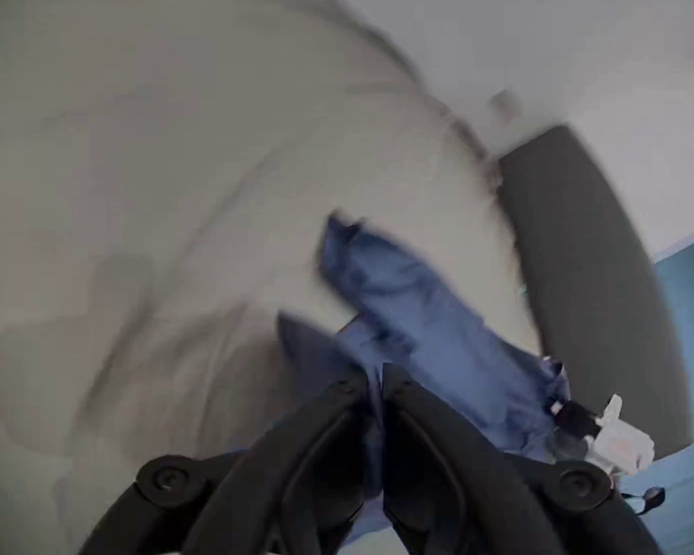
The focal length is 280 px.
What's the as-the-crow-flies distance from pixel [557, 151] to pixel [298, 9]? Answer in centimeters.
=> 124.3 centimetres
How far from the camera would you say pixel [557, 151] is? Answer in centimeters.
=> 99.3 centimetres
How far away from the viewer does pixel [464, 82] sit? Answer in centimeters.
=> 97.5 centimetres
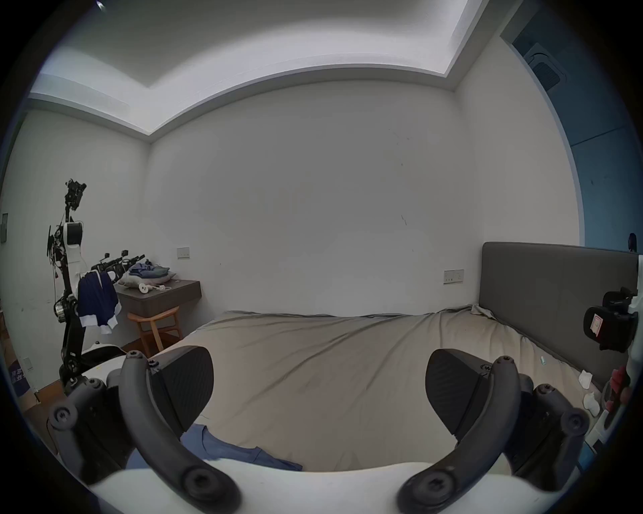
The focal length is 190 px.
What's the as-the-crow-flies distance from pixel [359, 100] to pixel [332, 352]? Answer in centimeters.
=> 171.2 centimetres
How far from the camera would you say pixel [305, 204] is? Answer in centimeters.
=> 126.3 centimetres
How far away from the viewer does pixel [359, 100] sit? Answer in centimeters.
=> 112.2 centimetres
